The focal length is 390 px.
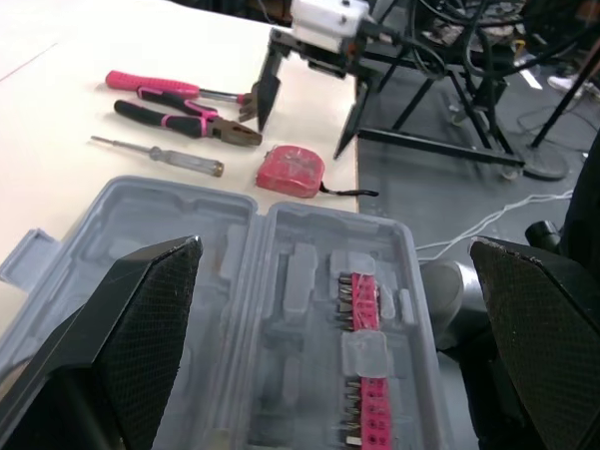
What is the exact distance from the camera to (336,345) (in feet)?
0.82

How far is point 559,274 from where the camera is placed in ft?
0.23

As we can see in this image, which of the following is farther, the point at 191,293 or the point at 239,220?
the point at 239,220

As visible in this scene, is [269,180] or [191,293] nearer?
[191,293]

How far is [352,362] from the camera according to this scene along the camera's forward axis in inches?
9.32

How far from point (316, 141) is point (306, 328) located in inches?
9.43

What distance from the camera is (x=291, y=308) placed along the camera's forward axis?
25.7 centimetres

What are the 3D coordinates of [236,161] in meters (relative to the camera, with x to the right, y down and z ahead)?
(-0.063, -0.063, 0.384)

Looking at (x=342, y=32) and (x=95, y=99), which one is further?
(x=95, y=99)

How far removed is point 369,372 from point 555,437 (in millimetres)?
170

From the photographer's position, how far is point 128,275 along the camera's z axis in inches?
2.79

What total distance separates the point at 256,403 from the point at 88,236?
0.17 meters

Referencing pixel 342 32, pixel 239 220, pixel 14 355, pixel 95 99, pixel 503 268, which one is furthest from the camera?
pixel 95 99

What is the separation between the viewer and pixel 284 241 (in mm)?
302

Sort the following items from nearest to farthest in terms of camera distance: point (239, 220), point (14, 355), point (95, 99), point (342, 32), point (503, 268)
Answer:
point (503, 268) → point (14, 355) → point (342, 32) → point (239, 220) → point (95, 99)

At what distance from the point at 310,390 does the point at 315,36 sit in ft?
0.79

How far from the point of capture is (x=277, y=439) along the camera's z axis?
0.21 m

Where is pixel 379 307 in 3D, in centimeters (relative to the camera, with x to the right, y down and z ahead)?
(5.6, 5.8, 27.5)

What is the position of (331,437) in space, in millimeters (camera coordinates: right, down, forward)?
(17, 116, 214)

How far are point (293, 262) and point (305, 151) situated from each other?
14.4 cm

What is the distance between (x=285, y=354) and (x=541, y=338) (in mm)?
185

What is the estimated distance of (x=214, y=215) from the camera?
31.7 cm

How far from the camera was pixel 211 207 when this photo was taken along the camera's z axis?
0.32 meters
